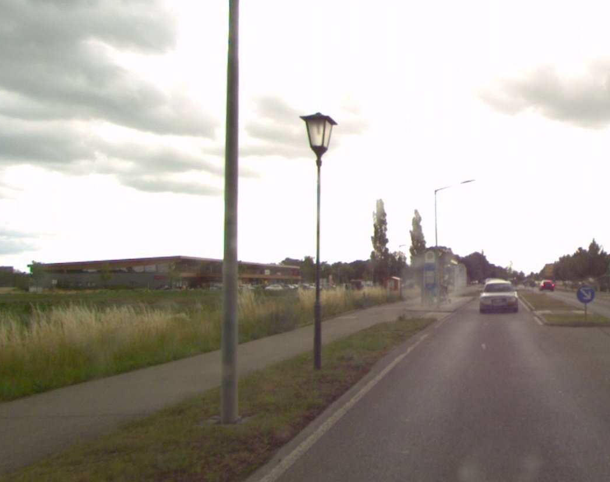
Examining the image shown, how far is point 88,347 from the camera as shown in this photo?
12.1 meters

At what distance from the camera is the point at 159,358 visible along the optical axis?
12.8 metres

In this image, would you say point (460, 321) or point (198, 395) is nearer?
point (198, 395)

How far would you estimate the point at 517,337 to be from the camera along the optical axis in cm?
1295

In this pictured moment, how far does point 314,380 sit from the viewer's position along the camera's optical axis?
8691 mm

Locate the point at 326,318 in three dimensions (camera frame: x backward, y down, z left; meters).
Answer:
(-23.32, 3.30, -1.07)

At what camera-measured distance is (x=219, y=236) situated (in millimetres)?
6289

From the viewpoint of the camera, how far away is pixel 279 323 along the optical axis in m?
18.7

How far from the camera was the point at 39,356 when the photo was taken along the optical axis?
1066 centimetres

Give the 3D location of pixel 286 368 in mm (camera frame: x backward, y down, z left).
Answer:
(-10250, 2352, 249)

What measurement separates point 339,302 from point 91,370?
51.3 feet

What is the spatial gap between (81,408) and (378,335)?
7.81 m

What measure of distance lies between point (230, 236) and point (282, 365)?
5.56 meters

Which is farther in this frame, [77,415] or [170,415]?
[77,415]

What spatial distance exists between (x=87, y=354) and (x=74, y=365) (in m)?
0.46

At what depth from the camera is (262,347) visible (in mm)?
15126

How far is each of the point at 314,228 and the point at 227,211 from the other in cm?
286

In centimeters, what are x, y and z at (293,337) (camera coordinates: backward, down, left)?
(-1761, 305, 18)

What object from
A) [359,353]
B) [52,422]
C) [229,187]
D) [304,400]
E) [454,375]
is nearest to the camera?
[229,187]

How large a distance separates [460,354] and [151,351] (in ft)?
21.8

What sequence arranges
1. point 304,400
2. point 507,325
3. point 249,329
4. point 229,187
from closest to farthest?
point 229,187, point 304,400, point 507,325, point 249,329

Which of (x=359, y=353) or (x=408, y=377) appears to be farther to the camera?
(x=359, y=353)

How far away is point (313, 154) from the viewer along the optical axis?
9.10m
